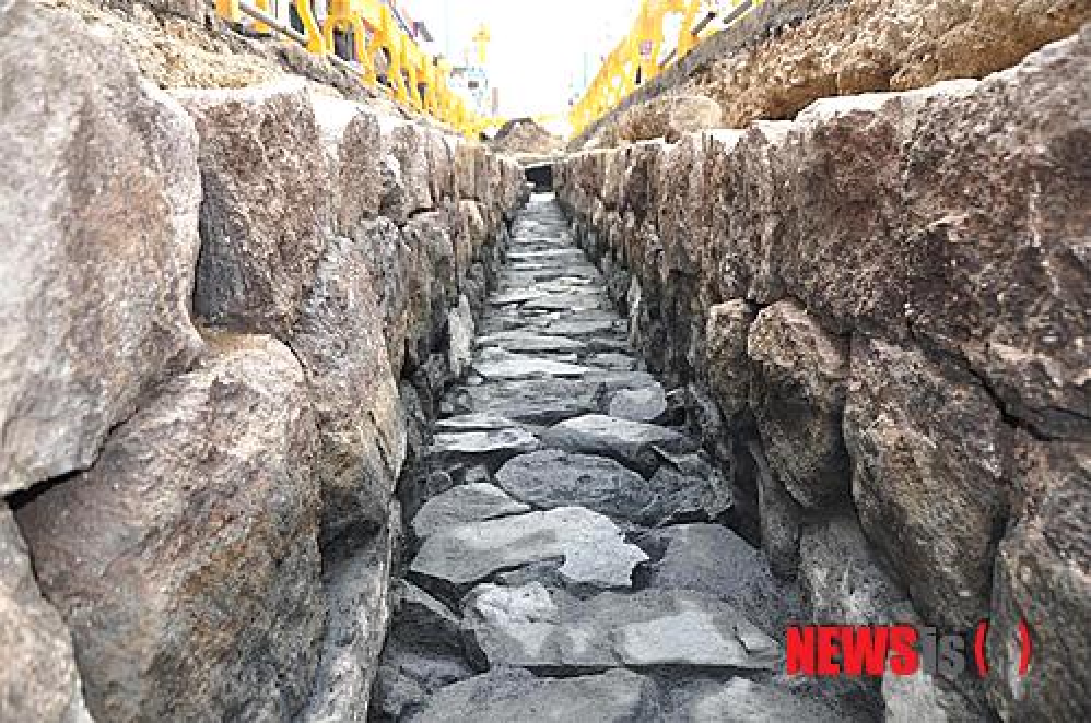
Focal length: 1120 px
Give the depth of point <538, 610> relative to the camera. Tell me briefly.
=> 5.9 feet from the camera.
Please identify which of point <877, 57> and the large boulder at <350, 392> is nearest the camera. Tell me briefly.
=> It's the large boulder at <350, 392>.
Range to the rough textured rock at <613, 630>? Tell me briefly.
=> Maybe 5.7 feet.
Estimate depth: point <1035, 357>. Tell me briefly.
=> Looks like 3.6 feet.
